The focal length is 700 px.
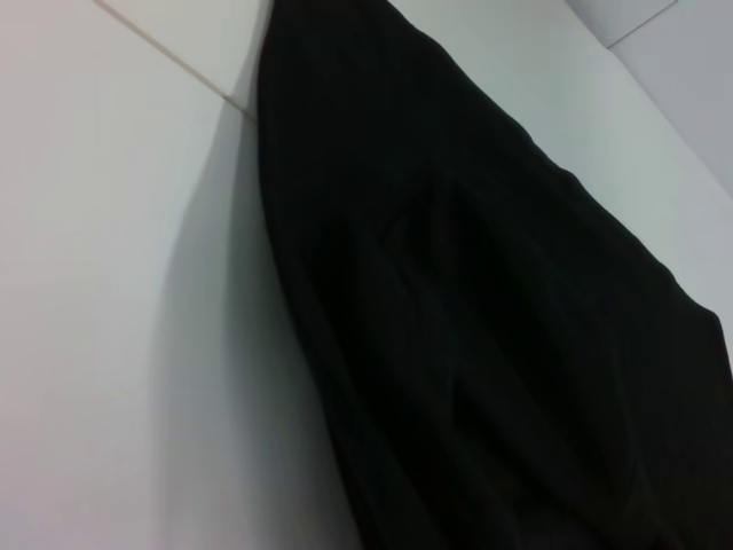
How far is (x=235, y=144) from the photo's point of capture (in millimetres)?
279

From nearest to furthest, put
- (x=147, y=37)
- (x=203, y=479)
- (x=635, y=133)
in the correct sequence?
(x=203, y=479) → (x=147, y=37) → (x=635, y=133)

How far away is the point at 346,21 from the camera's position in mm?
390

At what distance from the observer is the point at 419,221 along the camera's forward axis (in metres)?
0.35

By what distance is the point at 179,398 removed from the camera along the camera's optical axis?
0.684 feet

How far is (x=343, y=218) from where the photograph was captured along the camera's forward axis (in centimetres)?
30.2

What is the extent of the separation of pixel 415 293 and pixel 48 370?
0.17 metres

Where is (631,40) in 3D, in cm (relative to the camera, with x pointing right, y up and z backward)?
(34.0, 29.7, -87.9)

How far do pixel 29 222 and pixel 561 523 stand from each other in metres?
0.26

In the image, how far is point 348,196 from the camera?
1.033ft

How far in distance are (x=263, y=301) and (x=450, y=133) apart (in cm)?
21.8

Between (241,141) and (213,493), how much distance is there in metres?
0.14

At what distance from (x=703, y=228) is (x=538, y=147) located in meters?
0.40

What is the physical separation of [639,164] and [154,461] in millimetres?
674

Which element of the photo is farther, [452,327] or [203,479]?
[452,327]

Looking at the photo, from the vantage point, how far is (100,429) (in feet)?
0.61

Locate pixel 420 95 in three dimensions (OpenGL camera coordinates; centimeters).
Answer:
(3.7, 10.9, -41.7)

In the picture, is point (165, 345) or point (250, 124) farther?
point (250, 124)

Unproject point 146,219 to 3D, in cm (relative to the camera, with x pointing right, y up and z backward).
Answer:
(-7.0, 2.0, -22.9)

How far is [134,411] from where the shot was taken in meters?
0.20

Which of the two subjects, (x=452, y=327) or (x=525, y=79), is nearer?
(x=452, y=327)

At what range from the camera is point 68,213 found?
20.9 cm

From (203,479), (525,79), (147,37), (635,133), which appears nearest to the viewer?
(203,479)
